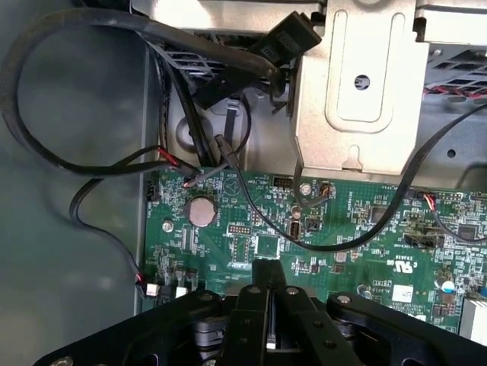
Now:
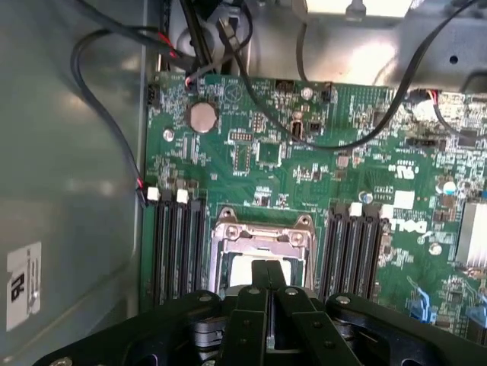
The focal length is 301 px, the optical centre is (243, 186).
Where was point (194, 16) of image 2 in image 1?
[193, 110]
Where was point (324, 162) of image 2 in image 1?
[322, 256]
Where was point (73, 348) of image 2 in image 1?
on the gripper
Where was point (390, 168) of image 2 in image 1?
[389, 262]
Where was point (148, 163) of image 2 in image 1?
[148, 253]
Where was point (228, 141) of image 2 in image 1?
[227, 233]
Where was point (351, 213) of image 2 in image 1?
hidden
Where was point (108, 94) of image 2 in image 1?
[107, 211]
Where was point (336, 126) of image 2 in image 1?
[334, 221]
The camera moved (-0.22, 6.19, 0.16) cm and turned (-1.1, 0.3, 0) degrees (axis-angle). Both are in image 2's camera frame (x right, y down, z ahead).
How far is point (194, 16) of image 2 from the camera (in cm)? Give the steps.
Match in image 1: (193, 110)
Lens distortion: small
With the camera's turn undone = (193, 110) rotated by (1.1, -0.3, 0) degrees = (191, 104)
Parallax in y = 104 - 16 = 88 px
Pixels from centre = 104 - 186 = -82 px
Depth = (focal length * move down - pixels from centre * move ahead) / parallax = (301 * 6.19 - (-82) * 0.16) / 88 = (1863.19 - (-13.12)) / 88 = 1876.31 / 88 = 21.3 cm
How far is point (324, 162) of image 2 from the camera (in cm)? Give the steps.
Match in image 1: (322, 256)
Lens distortion: small
With the camera's turn undone = (322, 256) rotated by (1.1, -0.3, 0) degrees = (320, 250)
Parallax in y = 250 - 162 = 88 px
Pixels from centre = 250 - 186 = 64 px
Depth = (focal length * move down - pixels from centre * move ahead) / parallax = (301 * 6.19 - 64 * 0.16) / 88 = (1863.19 - 10.24) / 88 = 1852.95 / 88 = 21.1 cm
